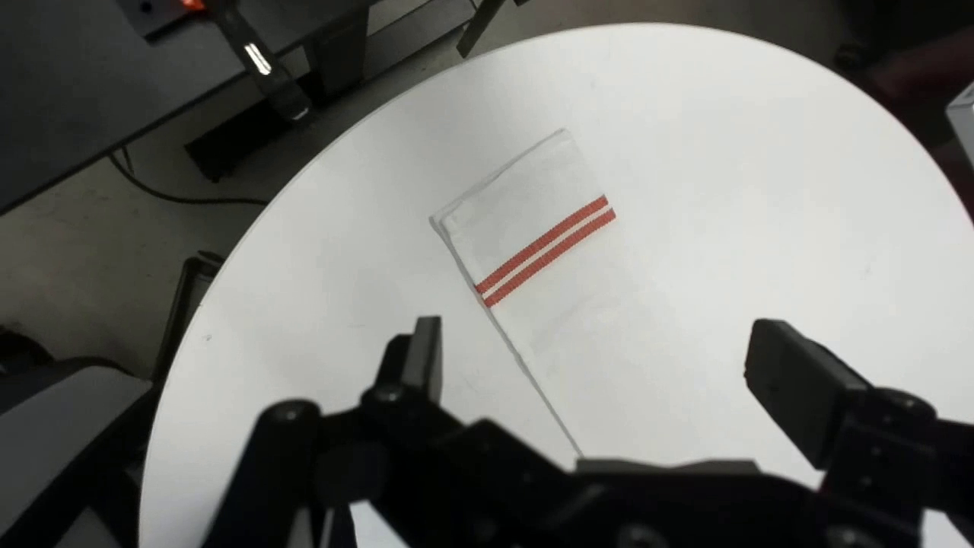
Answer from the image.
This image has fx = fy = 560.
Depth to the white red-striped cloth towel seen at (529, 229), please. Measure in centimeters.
51.5 cm
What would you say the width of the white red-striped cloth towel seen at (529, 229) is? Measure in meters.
0.137 m
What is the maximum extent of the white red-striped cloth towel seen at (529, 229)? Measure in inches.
10.0 in
